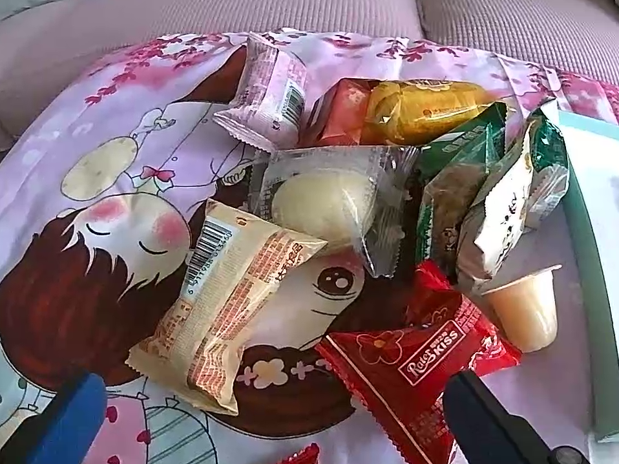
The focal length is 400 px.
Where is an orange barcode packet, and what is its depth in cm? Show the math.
Pixel: (240, 260)
Endpoints: (178, 393), (267, 222)
Size in the image = sqrt((267 - 178)^2 + (393 - 222)^2) = 193 px
True size ≈ 8.9 cm
Distance from the camera = focal length * true size / size in the image = 400 * 8.9 / 193 = 18.4 cm
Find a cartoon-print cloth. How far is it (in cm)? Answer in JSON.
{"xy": [61, 265], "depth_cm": 23.1}
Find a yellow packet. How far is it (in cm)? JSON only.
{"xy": [405, 111], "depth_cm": 22.1}
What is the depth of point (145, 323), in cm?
20.8
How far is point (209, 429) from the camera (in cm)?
17.3
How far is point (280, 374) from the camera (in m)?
0.186
